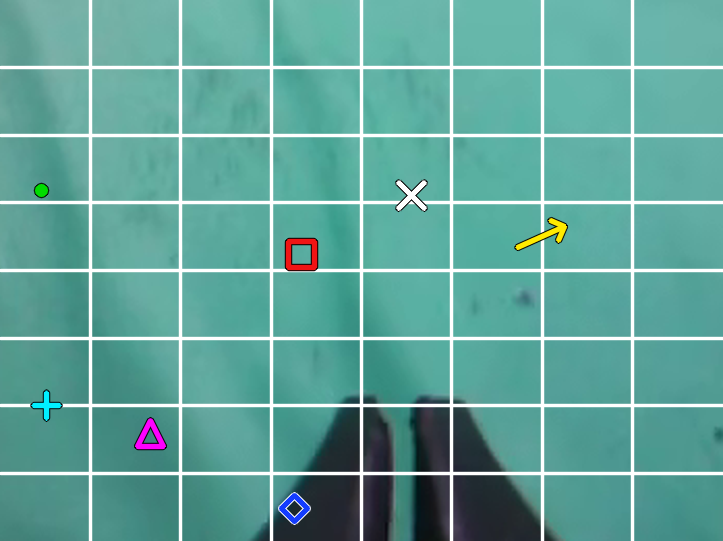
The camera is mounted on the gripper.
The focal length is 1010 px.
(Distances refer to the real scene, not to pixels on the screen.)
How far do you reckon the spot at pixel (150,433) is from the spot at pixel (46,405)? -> 0.037 m
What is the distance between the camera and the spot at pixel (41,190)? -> 0.375 m
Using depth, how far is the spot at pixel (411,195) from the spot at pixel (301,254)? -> 0.045 m
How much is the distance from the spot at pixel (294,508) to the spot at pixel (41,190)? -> 0.308 m
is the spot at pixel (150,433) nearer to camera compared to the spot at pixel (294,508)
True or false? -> false
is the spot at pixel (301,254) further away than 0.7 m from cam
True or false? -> false
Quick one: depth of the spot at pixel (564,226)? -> 0.360 m
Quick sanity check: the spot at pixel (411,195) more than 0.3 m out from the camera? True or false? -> true
